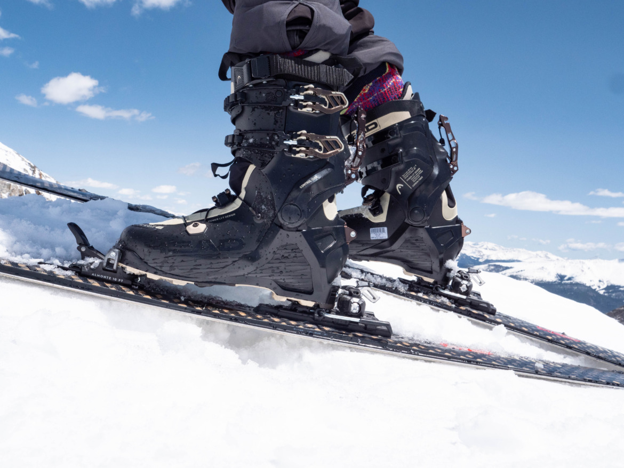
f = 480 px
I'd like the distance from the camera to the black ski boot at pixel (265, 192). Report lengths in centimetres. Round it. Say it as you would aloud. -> sixty centimetres
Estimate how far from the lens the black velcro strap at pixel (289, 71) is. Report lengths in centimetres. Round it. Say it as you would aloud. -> fifty-six centimetres
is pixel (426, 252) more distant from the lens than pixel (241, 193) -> yes
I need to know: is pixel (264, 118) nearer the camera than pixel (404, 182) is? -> yes
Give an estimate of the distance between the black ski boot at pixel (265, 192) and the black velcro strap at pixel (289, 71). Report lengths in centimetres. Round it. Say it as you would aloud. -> fifteen centimetres
